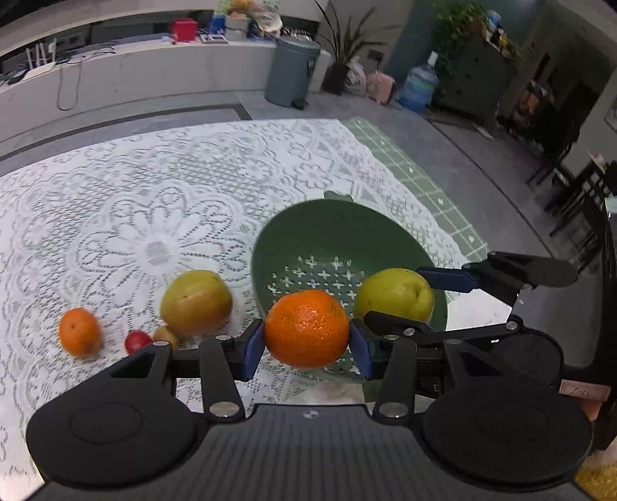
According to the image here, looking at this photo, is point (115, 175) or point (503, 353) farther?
point (115, 175)

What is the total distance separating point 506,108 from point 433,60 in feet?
7.730

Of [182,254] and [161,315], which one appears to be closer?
[161,315]

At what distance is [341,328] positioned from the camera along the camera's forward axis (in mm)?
136

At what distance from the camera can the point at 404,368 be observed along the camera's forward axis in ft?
0.262

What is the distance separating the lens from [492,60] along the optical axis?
2002mm

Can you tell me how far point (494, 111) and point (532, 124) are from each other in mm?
1504

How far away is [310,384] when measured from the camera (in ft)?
0.875

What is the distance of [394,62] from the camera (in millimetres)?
2027

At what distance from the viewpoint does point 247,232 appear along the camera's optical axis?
357 millimetres

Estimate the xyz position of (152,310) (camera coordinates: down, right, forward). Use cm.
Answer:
(5.5, -16.2, 26.4)

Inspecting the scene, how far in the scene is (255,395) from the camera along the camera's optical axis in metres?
0.246

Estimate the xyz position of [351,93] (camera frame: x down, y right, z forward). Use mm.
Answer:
(-1255, 321, 1925)

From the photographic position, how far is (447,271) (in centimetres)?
20.9

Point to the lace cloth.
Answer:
(135, 193)

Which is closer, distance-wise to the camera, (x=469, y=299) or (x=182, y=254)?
(x=182, y=254)

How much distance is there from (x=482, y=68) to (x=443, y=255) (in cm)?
295.5

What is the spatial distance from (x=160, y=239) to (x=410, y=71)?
8.273ft
